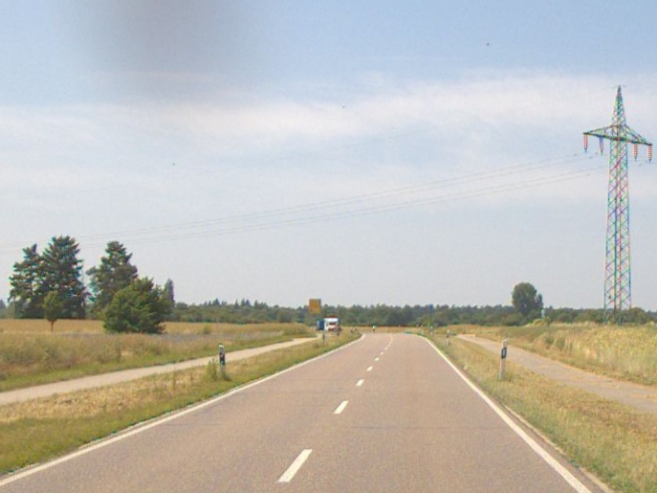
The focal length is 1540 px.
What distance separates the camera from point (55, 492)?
1416cm

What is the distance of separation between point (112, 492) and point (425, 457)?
15.5ft

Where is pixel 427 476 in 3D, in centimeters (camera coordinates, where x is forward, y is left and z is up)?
(1546, -100, -220)

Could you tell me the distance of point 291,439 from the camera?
1992 cm

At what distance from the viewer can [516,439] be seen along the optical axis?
20767 millimetres

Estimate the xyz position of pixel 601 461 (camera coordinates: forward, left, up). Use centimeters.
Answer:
(1685, -302, -227)

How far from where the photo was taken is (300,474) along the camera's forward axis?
15.5m

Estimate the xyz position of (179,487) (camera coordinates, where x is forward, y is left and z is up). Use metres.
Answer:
(14.43, 1.38, -2.14)

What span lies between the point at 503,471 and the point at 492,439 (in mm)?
4162

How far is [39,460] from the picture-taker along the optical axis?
58.1 ft

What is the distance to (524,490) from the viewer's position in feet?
46.4

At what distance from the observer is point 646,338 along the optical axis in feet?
194

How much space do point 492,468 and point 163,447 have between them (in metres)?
4.88

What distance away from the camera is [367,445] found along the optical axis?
19188 millimetres

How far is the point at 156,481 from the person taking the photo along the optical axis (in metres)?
14.9
